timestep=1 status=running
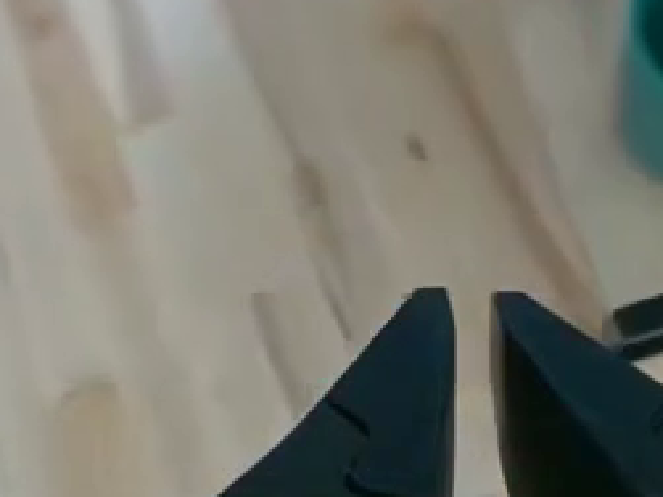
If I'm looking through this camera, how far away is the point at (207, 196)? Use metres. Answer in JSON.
{"answer_m": 0.538}
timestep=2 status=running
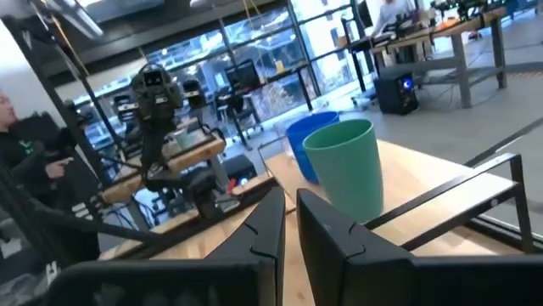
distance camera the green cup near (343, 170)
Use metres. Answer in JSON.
{"answer_m": 0.277}
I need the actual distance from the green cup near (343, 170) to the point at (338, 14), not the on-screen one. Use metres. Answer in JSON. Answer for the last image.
{"answer_m": 4.591}
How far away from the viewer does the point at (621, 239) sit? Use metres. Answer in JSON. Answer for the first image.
{"answer_m": 0.345}
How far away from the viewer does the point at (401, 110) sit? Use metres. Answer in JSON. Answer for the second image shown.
{"answer_m": 3.434}
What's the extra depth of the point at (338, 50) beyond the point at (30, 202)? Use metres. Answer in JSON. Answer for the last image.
{"answer_m": 3.705}
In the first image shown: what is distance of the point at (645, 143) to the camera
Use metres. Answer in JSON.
{"answer_m": 0.315}
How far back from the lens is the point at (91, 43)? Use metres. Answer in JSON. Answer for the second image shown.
{"answer_m": 3.640}
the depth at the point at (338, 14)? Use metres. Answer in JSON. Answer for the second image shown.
{"answer_m": 4.222}
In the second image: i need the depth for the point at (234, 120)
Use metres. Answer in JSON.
{"answer_m": 4.290}
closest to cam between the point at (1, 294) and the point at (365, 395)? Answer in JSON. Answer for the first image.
{"answer": "point at (365, 395)"}
